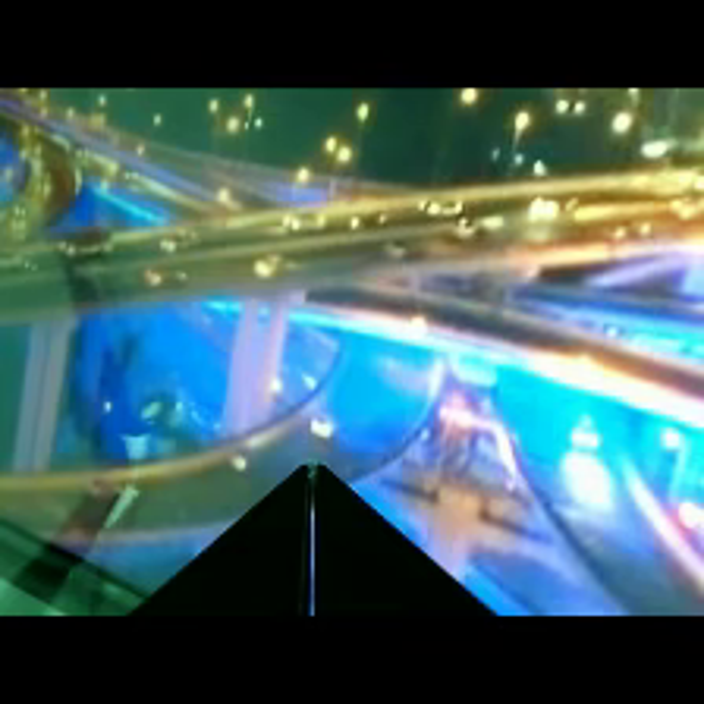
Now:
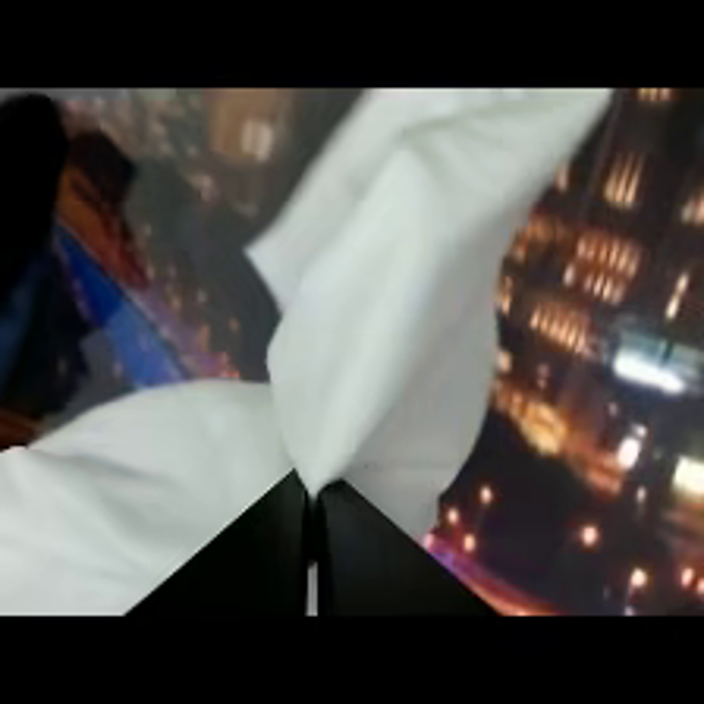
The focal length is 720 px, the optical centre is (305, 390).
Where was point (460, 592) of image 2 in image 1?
on the gripper
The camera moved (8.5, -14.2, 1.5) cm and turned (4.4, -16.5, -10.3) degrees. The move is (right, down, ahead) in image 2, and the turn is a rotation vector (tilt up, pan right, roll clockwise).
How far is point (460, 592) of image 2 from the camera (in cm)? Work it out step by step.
Match in image 1: it moves with the camera, so can't triangulate
Estimated depth ~ 14.7 cm
